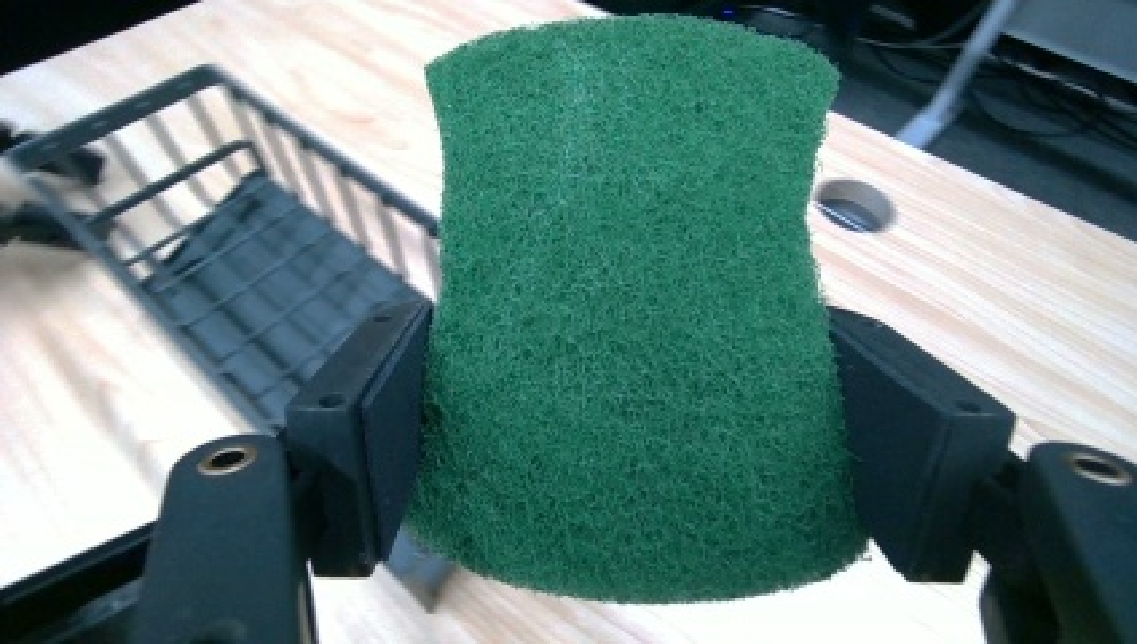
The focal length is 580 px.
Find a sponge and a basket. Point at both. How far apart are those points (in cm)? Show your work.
Sponge: pixel (634, 478), depth ≈ 7.7 cm
Basket: pixel (253, 237), depth ≈ 29.1 cm
Gap across the image ≈ 17.8 cm
Depth gap = 29.1 − 7.7 = 21.4 cm
Straight-line distance = √(gap across the image² + depth gap²) = √(17.8² + 21.4²) = 27.8 cm
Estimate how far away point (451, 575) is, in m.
0.238
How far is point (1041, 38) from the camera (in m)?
1.344
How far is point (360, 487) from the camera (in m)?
0.071
